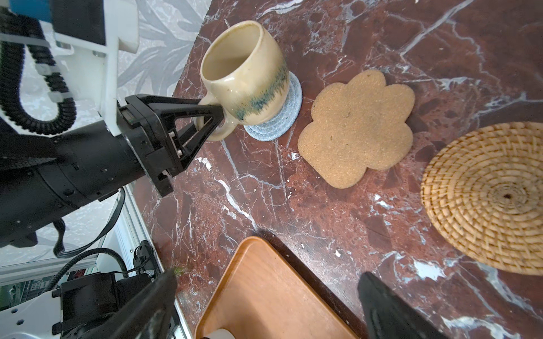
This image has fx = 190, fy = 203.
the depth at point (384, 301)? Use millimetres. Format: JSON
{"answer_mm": 74}
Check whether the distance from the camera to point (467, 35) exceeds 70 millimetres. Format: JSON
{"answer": true}
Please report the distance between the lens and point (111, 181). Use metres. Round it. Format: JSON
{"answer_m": 0.16}
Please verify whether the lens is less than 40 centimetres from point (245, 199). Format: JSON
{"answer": true}
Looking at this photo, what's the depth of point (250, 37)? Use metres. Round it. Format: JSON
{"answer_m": 0.23}
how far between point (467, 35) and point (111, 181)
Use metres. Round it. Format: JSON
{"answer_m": 0.34}
